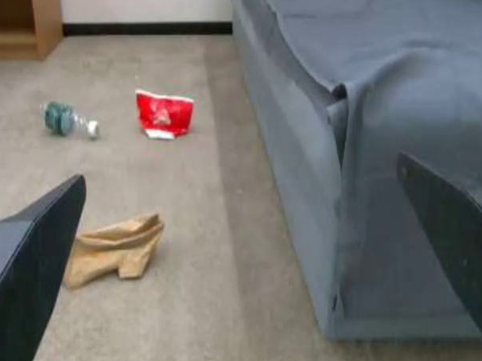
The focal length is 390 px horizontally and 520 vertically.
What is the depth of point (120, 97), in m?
1.298
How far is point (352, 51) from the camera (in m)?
0.549
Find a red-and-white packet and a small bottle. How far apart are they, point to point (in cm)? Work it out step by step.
Red-and-white packet: at (165, 114), depth ≈ 108.1 cm
Small bottle: at (61, 120), depth ≈ 106.1 cm
Difference across the image ≈ 27.8 cm
Depth difference = 108.1 − 106.1 = 2.0 cm
Straight-line distance = √(difference across the image² + depth difference²) = √(27.8² + 2.0²) = 27.9 cm
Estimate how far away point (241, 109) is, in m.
1.238
